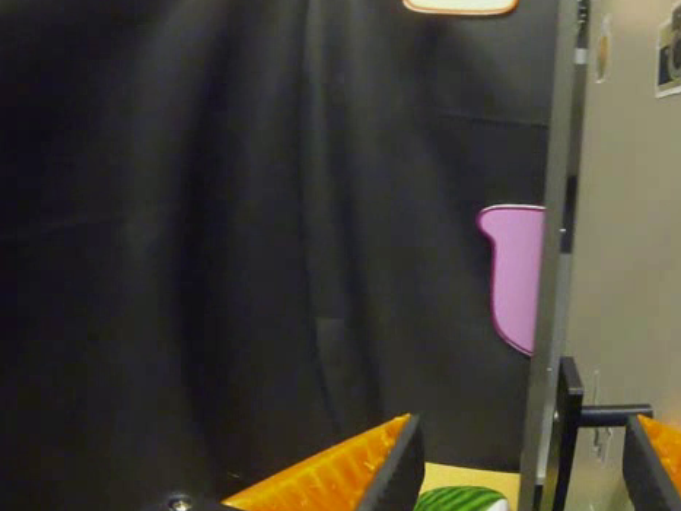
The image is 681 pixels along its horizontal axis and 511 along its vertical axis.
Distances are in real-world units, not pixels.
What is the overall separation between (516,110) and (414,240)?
271 mm

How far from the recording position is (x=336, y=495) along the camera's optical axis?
0.10 meters

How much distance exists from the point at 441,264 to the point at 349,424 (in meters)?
0.35

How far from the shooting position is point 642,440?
0.10 m

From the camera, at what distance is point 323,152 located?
0.70m

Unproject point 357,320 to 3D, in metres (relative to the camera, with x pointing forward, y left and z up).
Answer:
(0.779, -0.025, -0.121)

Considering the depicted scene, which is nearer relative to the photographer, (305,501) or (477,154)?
(305,501)

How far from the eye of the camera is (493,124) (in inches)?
24.64

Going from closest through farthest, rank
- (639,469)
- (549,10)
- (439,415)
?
1. (639,469)
2. (549,10)
3. (439,415)

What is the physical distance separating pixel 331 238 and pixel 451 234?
18.6 centimetres

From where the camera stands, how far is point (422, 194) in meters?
0.69

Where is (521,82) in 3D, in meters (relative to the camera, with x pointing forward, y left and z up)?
(0.593, -0.246, 0.285)

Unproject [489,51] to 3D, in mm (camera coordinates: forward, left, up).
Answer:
(596, -197, 337)

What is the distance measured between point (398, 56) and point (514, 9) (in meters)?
0.19

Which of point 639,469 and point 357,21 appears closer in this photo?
point 639,469

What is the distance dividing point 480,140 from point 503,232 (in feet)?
0.52

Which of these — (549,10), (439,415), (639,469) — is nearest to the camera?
(639,469)

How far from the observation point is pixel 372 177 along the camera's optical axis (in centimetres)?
71.2

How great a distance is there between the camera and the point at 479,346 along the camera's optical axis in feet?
2.38

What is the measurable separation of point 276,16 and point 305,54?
0.283ft

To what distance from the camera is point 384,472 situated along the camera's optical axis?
113 millimetres

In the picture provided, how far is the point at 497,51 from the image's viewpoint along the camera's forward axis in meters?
0.59

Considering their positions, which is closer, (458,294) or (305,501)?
(305,501)
